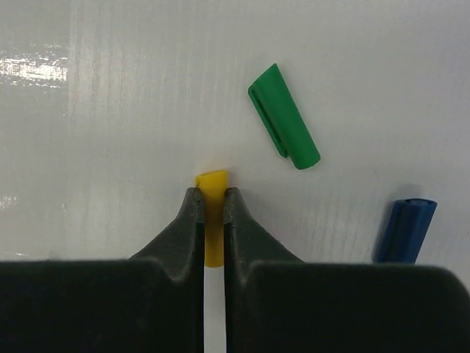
After turning this image a quarter turn clockwise, is the green cap at 271,97 above or below the blue cap at 411,216?
above
Right or left: which direction should I push the blue cap at 411,216 to widen its gap from the photo's centre line?
right
If you slide a card upward over the picture from the bottom, which of the yellow cap at 213,182 or the green cap at 271,97 disappears sooner?
the yellow cap
